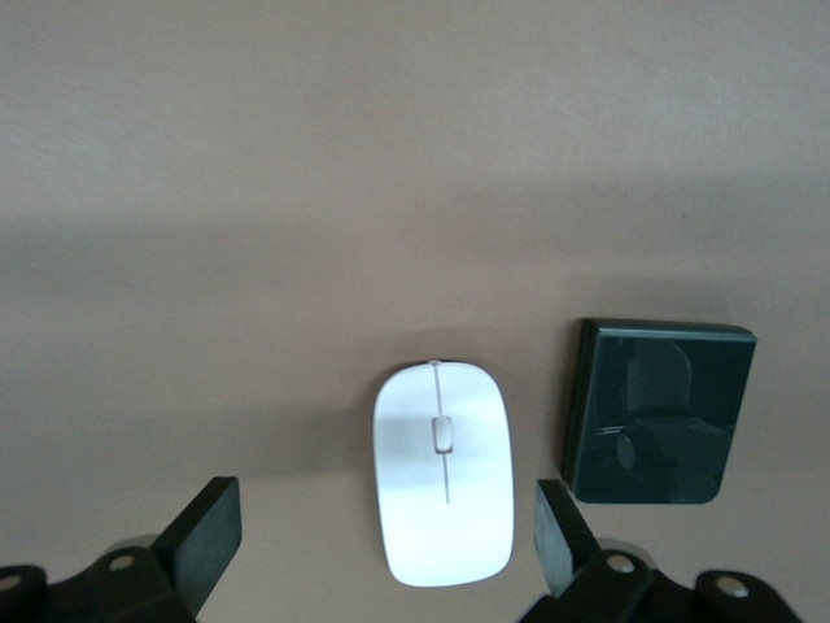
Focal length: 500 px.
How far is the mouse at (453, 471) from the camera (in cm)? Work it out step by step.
Actual size ≈ 5.7 cm
Opposite edges: (376, 478), (511, 467)
Apparent size = √((511 - 376)² + (478 - 467)²) = 135 px
Depth = focal length × actual size / apparent size = 500 × 5.7 / 135 = 21.1 cm
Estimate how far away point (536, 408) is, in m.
0.227
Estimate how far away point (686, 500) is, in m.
0.232
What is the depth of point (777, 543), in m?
0.257
